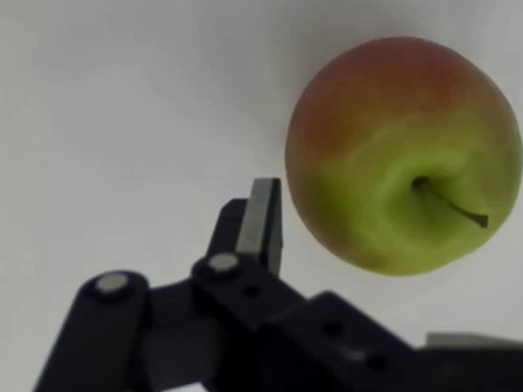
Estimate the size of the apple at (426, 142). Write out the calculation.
Physical size: about 6.3 cm
Edge pixels: (296, 208), (508, 102)
Apparent size = sqrt((508 - 296)^2 + (208 - 102)^2) = 237 px
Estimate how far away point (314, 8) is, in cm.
19.4
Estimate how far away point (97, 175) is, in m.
0.201
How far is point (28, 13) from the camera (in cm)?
18.0
